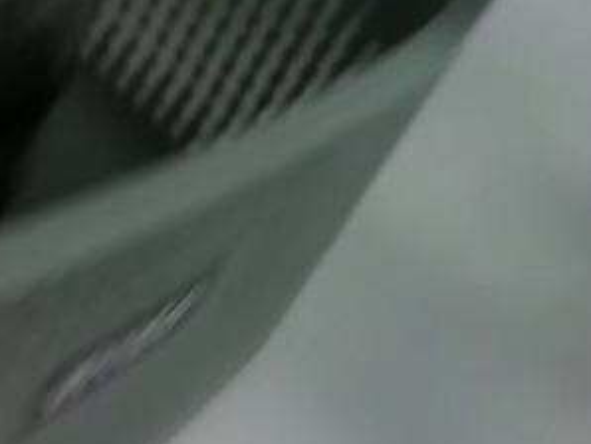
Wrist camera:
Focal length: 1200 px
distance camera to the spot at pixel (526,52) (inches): 39
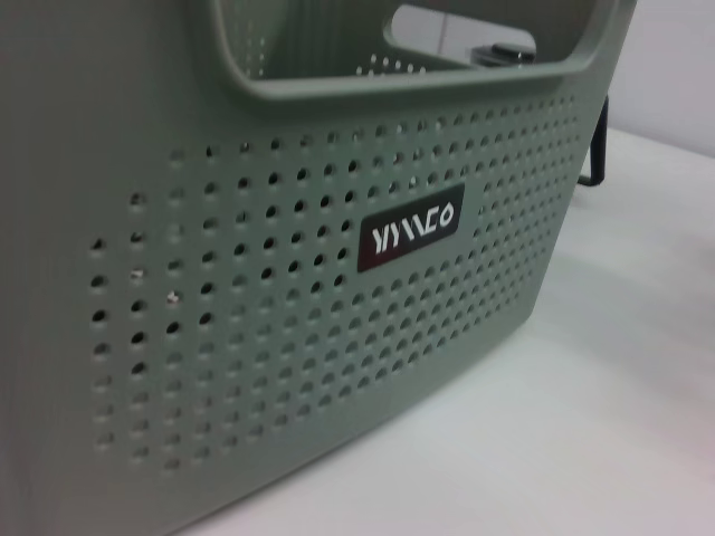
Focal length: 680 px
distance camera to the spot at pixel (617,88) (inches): 37
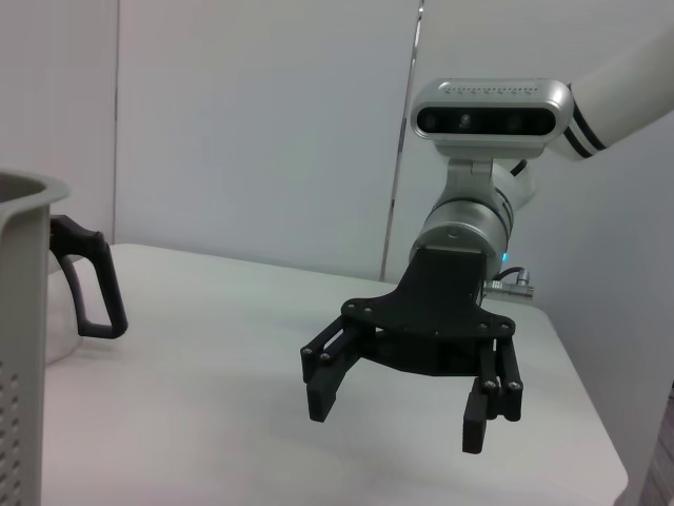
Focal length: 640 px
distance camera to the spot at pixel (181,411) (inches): 19
